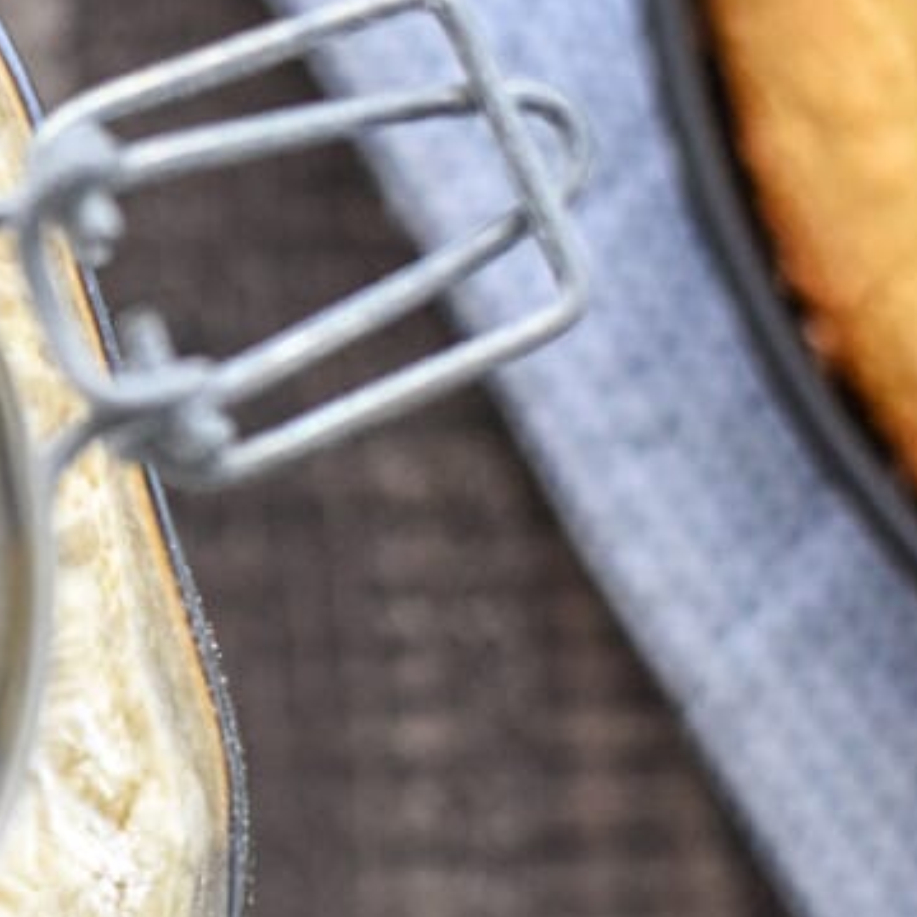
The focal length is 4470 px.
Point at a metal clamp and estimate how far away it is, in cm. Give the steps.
Location: (225, 390)
Opposite edges: (47, 322), (584, 141)
Span in pixels = sqrt((584 - 47)^2 + (322 - 141)^2) = 567 px
Real span: about 4.5 cm
Distance from the camera = focal length * real span / span in pixels = 4470 * 4.5 / 567 = 35.5 cm
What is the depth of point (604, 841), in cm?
49.6
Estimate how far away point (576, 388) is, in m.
0.489
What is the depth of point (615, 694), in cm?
49.5
